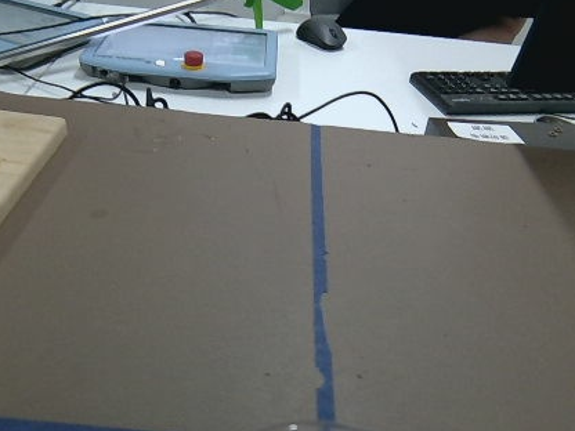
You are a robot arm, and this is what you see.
- Say the depth of the point at column 199, row 394. I need it in mm.
- 353mm
- I want to know how far the point at column 282, row 247 is from the camera. I need it in mm.
- 478mm
- How far off is the point at column 21, row 31 from whoever took this picture, in mm?
- 1000mm
